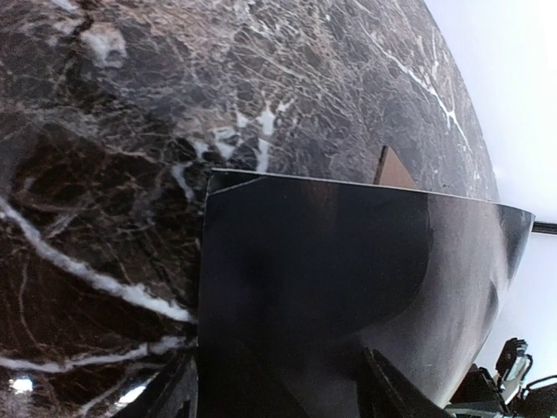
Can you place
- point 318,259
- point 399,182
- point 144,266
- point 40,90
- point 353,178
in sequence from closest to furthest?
point 40,90 < point 144,266 < point 318,259 < point 353,178 < point 399,182

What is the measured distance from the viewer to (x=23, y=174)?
6.2 cm

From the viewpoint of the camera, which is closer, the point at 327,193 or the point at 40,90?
the point at 40,90

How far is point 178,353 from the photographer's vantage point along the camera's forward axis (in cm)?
9.7

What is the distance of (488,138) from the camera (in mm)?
441

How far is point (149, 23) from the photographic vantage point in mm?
79

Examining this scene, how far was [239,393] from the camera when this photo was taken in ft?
0.346

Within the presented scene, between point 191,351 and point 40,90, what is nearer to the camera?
point 40,90

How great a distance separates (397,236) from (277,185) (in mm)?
79

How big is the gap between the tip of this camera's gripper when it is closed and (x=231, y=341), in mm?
22

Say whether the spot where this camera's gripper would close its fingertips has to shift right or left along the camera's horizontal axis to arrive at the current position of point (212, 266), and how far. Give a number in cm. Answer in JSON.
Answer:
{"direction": "left", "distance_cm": 2.3}

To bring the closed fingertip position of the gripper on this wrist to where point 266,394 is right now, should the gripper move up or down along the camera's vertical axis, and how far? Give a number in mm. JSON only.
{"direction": "down", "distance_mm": 25}

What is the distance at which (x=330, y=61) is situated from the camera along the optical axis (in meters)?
0.136

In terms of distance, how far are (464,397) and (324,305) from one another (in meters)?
0.371

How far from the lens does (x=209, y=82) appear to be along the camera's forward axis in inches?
3.79

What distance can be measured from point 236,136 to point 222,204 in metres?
0.025

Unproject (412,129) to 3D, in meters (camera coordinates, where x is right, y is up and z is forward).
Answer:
(0.107, 0.061, 0.202)

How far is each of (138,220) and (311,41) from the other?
0.363 feet

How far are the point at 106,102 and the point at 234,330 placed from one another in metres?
0.089

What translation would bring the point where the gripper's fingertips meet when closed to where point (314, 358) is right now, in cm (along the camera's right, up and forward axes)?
(1.8, -1.4, 3.2)

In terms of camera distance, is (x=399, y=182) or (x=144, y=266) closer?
(x=144, y=266)

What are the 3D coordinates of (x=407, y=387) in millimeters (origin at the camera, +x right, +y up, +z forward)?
(36, -47, 64)

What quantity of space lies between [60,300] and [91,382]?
0.031 meters

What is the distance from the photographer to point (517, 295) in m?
0.715

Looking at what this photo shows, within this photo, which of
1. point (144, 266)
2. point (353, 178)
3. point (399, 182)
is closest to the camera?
point (144, 266)

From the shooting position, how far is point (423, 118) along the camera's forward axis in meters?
0.216

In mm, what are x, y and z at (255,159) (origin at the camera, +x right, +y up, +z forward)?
(-6, 19, 112)
